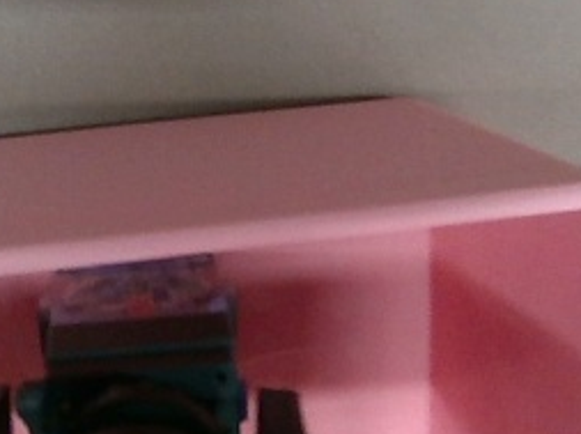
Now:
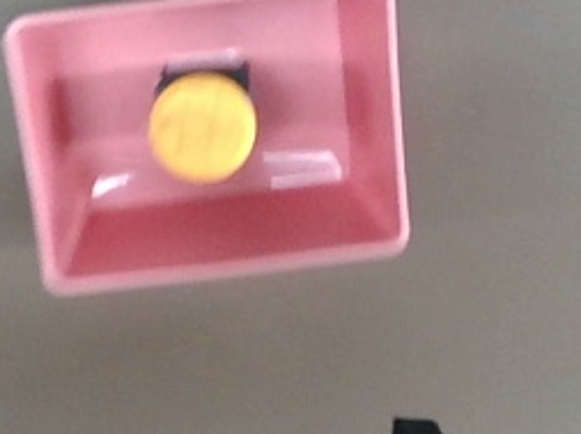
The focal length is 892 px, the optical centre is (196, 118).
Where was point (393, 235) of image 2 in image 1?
out of view
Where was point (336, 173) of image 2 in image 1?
out of view
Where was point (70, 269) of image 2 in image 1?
out of view
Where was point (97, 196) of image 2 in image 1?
out of view
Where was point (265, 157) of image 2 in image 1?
out of view
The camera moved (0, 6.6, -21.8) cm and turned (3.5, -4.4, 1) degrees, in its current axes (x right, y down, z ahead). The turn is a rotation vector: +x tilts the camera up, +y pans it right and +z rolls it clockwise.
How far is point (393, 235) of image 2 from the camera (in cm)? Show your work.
Same point in image 1: out of view, so can't triangulate
Depth by eye: about 35.6 cm
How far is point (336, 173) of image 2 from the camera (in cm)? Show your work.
Same point in image 1: out of view, so can't triangulate
Depth by eye: about 41.5 cm
